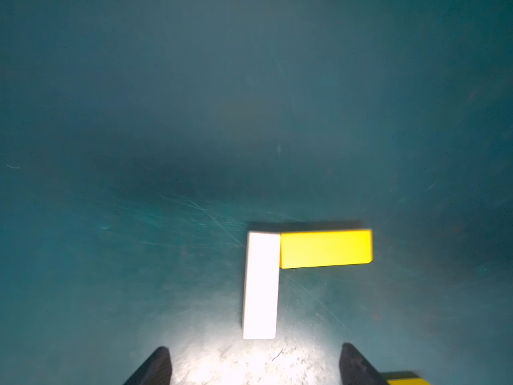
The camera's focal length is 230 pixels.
the yellow block @ (330, 248) maximum length:
4 inches
the yellow block @ (330, 248) camera depth:
8 inches
